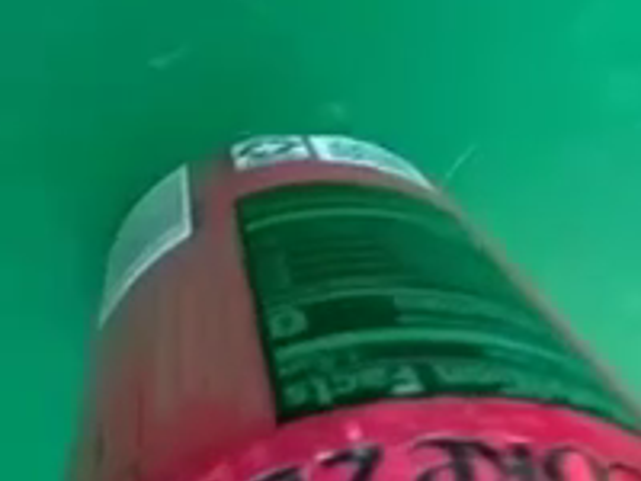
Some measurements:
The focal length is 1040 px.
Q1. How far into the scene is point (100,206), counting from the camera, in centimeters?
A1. 17.5 centimeters

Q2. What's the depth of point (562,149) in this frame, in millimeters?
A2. 183 millimeters

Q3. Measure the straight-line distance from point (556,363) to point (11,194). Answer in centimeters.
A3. 11.3 centimeters

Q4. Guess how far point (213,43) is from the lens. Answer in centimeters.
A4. 17.0 centimeters

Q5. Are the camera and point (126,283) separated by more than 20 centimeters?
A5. nope

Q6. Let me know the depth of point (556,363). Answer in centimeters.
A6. 8.8 centimeters

